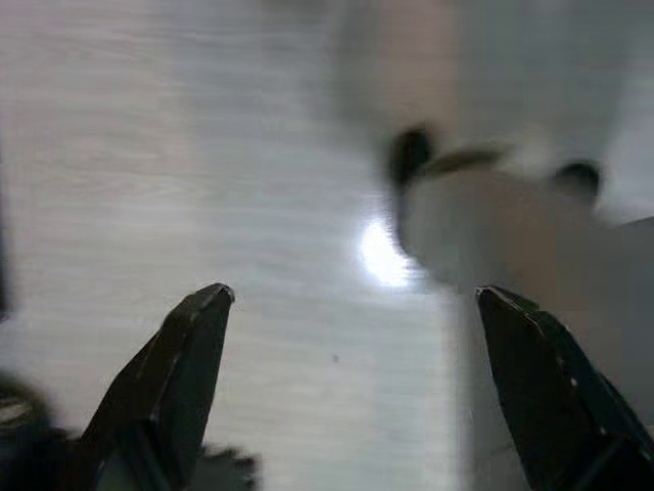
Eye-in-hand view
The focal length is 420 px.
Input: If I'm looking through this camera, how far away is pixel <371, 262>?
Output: Looks like 633 mm.
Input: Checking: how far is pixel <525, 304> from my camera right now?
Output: It's roughly 95 mm from the lens.
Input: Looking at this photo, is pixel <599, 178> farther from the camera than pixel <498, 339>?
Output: Yep
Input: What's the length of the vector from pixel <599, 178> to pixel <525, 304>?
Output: 611 mm or so.
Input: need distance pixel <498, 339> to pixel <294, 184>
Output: approx 519 mm
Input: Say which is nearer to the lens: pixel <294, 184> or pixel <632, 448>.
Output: Pixel <632, 448> is the nearer one.
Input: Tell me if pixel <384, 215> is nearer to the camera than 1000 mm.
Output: Yep
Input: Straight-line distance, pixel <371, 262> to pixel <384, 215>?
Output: Approximately 76 mm.
